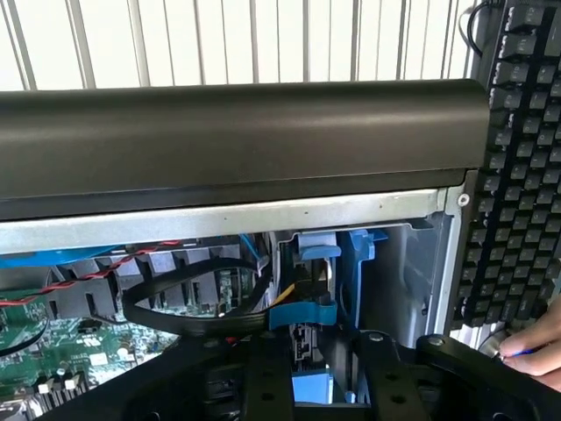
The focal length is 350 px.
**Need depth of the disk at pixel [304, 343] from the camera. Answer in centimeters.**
16.7 cm

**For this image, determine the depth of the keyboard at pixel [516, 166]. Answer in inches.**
11.3 in

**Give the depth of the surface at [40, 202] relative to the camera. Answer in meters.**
0.107 m

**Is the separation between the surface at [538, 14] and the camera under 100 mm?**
no

